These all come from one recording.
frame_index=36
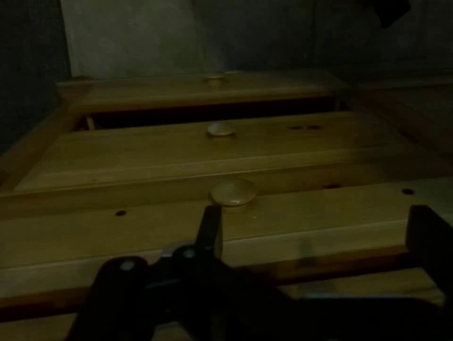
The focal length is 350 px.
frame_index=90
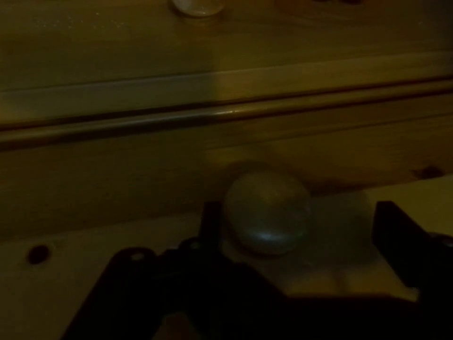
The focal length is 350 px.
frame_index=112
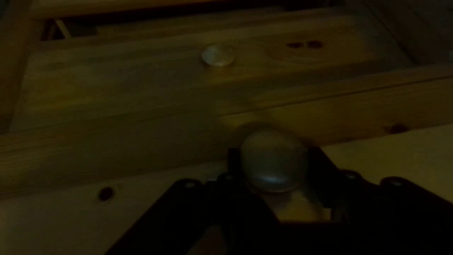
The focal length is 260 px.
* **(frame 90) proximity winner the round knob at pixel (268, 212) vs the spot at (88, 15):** round knob at pixel (268, 212)
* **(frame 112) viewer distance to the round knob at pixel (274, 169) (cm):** 16.3
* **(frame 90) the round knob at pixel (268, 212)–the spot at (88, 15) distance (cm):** 23.7
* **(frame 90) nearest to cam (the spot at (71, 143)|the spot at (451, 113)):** spot at (71, 143)
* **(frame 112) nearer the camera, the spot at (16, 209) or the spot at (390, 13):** spot at (16, 209)
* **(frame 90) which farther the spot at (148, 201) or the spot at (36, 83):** spot at (36, 83)
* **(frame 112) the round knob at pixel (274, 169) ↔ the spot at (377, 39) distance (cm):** 35.6
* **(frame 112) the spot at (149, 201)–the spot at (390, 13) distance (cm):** 52.4
